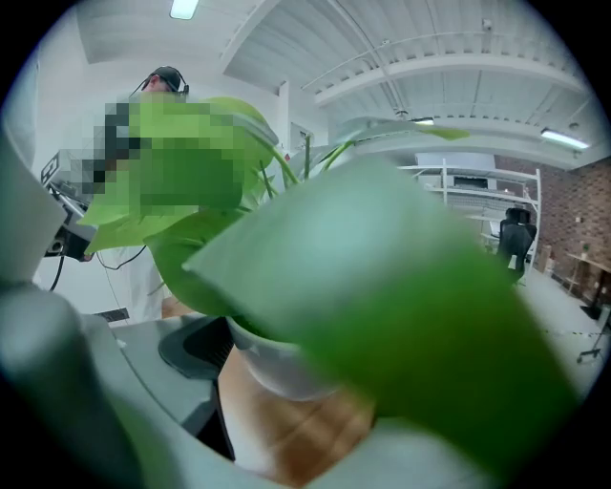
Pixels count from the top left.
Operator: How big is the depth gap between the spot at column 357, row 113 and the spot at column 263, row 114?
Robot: Around 0.63 metres
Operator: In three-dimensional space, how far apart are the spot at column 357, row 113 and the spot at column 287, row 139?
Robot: Around 1.81 metres
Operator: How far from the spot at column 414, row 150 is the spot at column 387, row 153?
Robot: Around 0.68 metres
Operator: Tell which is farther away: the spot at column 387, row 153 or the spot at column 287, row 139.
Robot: The spot at column 387, row 153
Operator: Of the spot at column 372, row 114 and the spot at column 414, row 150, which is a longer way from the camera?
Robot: The spot at column 414, row 150
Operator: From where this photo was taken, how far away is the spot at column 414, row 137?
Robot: Around 2.33 metres
